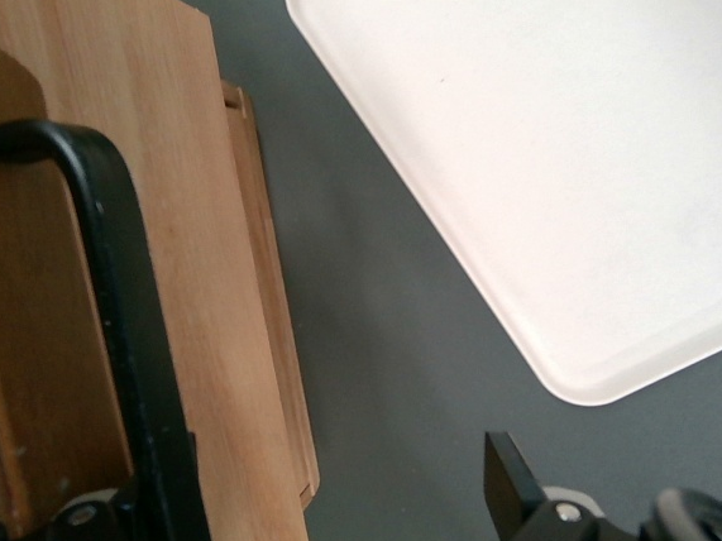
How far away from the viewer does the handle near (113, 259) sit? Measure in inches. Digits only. 4.2
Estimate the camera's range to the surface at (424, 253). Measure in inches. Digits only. 14.3
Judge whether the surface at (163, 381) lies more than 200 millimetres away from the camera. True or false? false
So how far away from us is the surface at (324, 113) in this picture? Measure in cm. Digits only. 37.2
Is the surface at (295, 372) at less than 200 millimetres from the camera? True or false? false
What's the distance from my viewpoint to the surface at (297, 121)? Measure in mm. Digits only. 381
